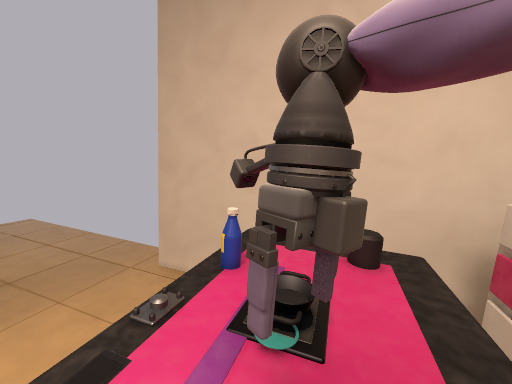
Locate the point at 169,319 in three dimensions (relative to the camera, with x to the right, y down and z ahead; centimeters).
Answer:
(-16.9, 24.9, 46.1)

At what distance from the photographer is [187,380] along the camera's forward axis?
33.6cm

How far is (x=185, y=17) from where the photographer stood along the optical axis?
6.213 feet

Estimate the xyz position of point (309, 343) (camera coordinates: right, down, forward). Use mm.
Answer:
(93, 263, 409)

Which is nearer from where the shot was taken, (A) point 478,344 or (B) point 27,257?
(A) point 478,344

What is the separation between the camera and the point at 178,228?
2167mm

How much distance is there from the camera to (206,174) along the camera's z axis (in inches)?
78.68

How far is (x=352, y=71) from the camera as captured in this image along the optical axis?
0.478 ft

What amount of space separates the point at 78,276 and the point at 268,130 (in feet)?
6.628

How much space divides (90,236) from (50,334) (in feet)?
5.940

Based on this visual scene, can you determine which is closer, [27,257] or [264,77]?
[264,77]

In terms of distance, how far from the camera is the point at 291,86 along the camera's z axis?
6.25 inches

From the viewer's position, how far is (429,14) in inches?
5.00

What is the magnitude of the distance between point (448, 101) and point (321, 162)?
172.4 cm

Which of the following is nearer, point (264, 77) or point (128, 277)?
point (264, 77)

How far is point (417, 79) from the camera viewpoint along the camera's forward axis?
0.145 m

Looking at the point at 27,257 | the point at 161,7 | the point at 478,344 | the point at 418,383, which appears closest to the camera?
the point at 418,383

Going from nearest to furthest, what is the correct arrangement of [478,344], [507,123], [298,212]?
[298,212]
[478,344]
[507,123]

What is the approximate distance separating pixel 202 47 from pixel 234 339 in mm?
2064

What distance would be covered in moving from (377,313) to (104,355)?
1.719 ft

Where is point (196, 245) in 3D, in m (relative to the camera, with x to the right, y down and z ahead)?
(-0.535, 0.481, 2.121)

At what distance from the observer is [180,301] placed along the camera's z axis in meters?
0.519

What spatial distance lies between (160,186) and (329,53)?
2241mm
